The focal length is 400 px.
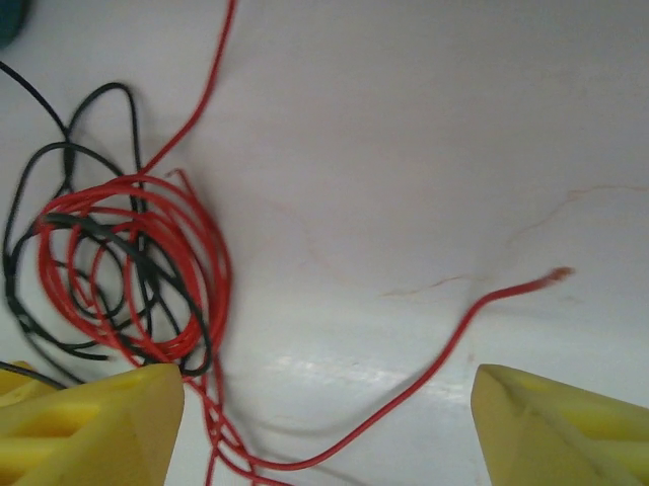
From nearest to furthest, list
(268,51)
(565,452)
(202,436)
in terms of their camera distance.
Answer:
1. (565,452)
2. (268,51)
3. (202,436)

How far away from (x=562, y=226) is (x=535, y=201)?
0.013m

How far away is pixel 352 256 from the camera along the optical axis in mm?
179

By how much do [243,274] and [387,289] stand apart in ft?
0.238

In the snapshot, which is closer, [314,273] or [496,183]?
[496,183]

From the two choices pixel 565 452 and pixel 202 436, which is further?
pixel 202 436

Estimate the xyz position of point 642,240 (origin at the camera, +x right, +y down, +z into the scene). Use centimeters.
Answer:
(11.4, -0.1, 14.0)

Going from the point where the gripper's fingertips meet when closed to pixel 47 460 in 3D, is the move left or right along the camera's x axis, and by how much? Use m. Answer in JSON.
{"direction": "left", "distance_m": 0.040}

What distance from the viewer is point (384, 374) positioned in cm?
18.2

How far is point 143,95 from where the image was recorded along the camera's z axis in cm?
20.5

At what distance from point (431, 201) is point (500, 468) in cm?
10.4

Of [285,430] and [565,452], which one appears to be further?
[285,430]

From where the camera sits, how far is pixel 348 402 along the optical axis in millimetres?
191

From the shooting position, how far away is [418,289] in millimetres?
171

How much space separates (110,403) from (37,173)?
0.228 metres

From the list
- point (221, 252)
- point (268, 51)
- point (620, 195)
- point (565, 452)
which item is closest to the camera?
point (565, 452)

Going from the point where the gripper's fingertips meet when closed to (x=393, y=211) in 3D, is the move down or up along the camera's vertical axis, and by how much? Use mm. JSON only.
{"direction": "up", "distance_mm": 47}

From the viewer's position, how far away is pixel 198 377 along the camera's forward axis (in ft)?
0.720

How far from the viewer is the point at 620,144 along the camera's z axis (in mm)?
138

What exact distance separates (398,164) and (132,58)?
149mm

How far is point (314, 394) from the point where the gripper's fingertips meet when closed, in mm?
110

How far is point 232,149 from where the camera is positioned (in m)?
0.192

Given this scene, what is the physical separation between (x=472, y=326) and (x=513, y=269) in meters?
0.029

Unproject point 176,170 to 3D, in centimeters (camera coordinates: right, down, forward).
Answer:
(-7.5, -3.7, 20.4)

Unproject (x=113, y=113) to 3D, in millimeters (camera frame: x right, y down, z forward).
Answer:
(-113, -70, 213)

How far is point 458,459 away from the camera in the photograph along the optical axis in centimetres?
17.6

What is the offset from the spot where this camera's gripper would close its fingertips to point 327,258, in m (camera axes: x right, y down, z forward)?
(0.001, -0.026, 0.089)
